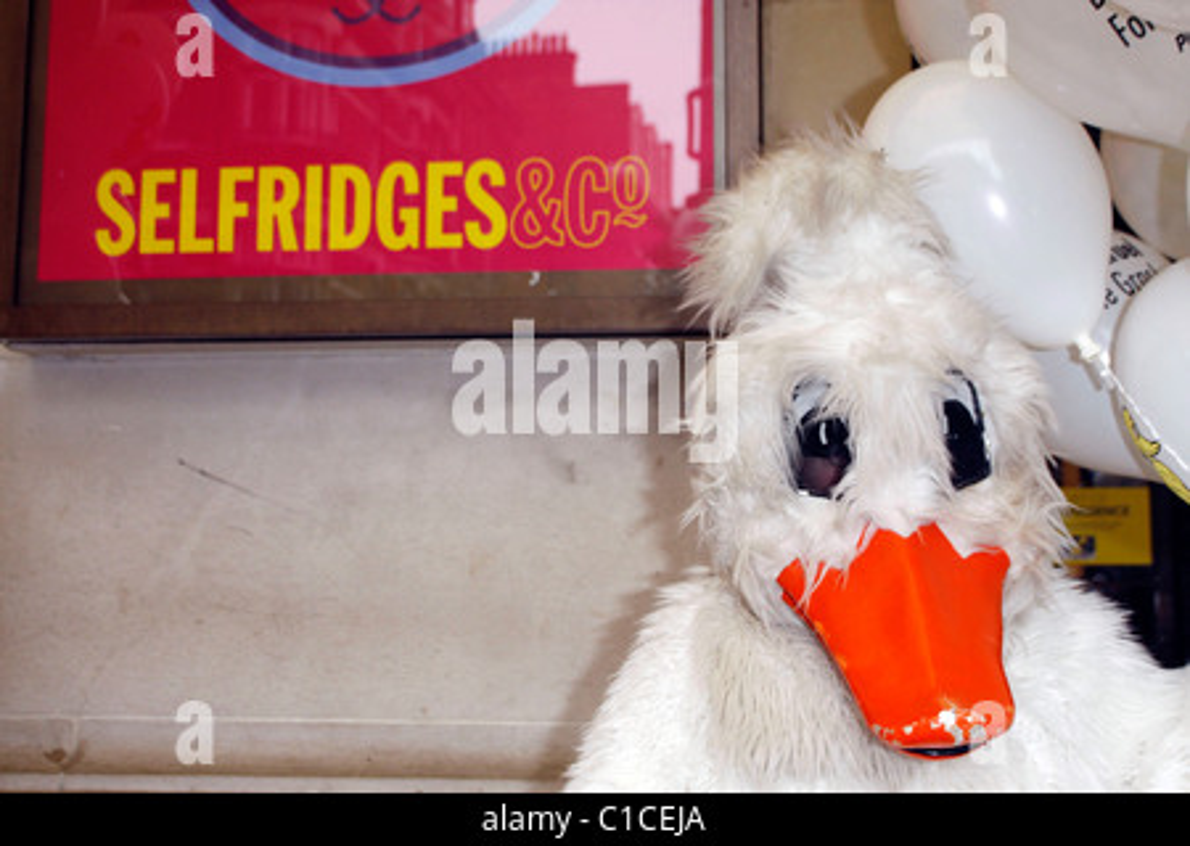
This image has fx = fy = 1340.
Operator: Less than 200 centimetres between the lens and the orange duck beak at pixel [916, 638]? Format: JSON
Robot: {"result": true}
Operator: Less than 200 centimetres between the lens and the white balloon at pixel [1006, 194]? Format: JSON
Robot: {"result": true}
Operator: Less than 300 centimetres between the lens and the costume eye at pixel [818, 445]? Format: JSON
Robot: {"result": true}
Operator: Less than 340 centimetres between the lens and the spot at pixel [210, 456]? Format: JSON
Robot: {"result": true}
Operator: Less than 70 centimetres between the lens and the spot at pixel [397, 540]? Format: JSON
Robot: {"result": false}
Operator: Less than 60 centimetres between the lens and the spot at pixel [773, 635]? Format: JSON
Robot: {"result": false}
